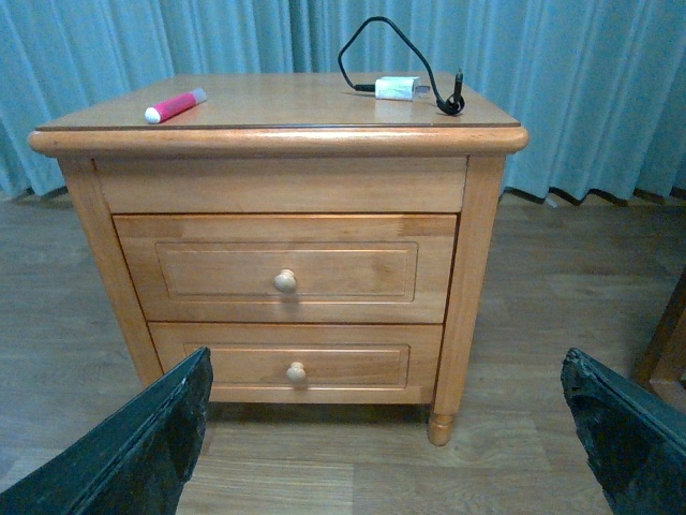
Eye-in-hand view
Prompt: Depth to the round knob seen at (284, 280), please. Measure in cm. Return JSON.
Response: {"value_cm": 47.2}

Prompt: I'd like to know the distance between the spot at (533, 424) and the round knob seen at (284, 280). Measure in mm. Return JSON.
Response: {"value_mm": 493}

